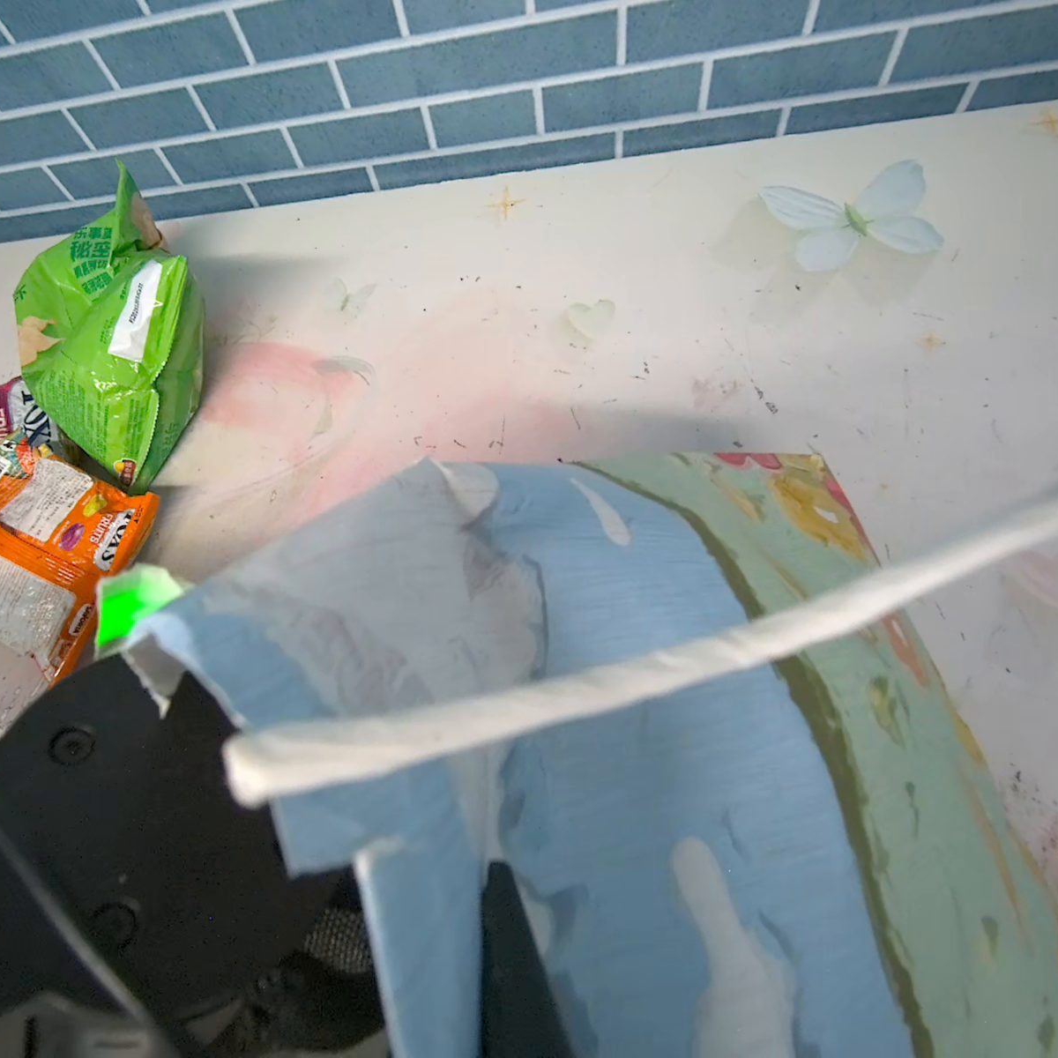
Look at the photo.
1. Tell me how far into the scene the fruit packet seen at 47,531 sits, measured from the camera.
It's about 39.1 centimeters away.
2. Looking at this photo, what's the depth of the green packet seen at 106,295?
Estimated at 39.5 centimeters.
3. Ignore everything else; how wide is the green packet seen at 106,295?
About 15.3 centimeters, judging by the image.
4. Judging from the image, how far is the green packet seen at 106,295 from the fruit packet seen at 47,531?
15.1 centimeters or so.
